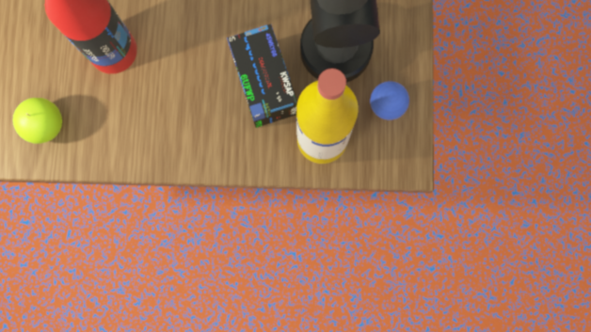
Q1. If I'm looking through this camera, how far away is the box at (263, 75)? Round it.
A1. ~38 in.

Q2. Please report the distance between the lens and the ball at (390, 101). Round it.
A2. ~39 in.

Q3. Could you check which is nearer to the camera, the bottle at (84, 15) or the point at (219, 67)?
A3. The bottle at (84, 15).

Q4. Tell me the distance from the camera to the point at (343, 40). Round it.
A4. ~34 in.

Q5. How far does the camera sit from the point at (249, 54)? Round it.
A5. ~38 in.

Q6. In terms of depth, which comes first from the camera: the point at (439, 122) or the point at (8, 168)?
A6. The point at (8, 168).

Q7. Judging from the image, how far is the ball at (390, 101) from the point at (219, 67)? Round it.
A7. ~11 in.

